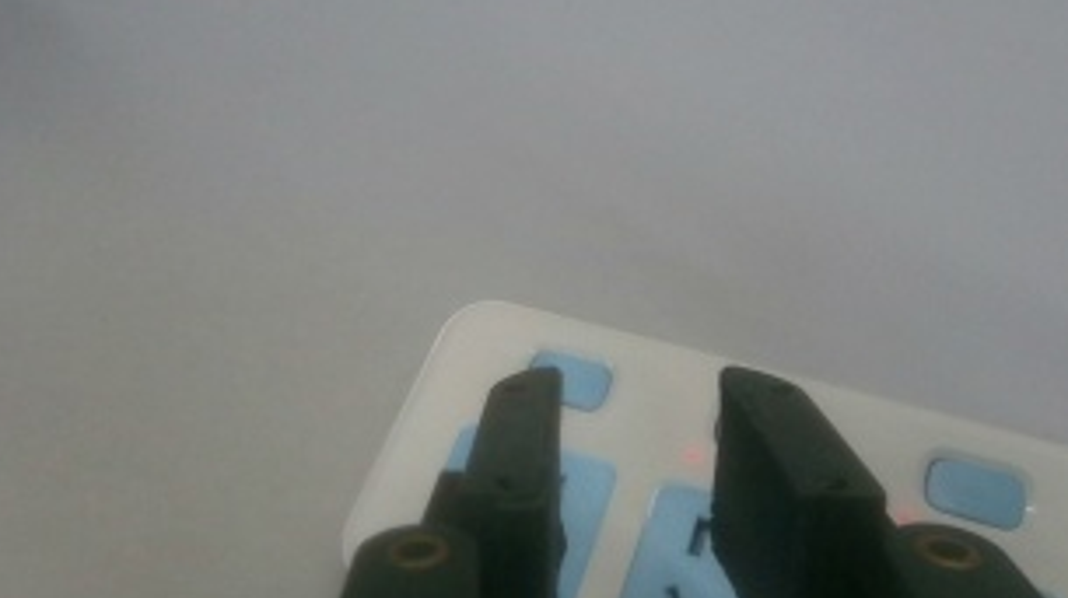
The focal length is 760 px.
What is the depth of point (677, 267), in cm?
21.4
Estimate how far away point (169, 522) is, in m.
0.187
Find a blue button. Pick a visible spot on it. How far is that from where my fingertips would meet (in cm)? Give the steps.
Where the fingertips would meet: pixel (633, 421), depth ≈ 11.2 cm
Blue button: pixel (975, 491), depth ≈ 14.8 cm
Ahead = object depth - fingertip depth = 14.8 - 11.2 = 3.6 cm
Right of the fingertips ≈ 7.0 cm
Down from the fingertips ≈ 1.6 cm
Total distance = √(ahead² + right² + down²) = √(3.6² + 7.0² + 1.6²) = 8.0 cm
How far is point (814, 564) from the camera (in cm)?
7.3
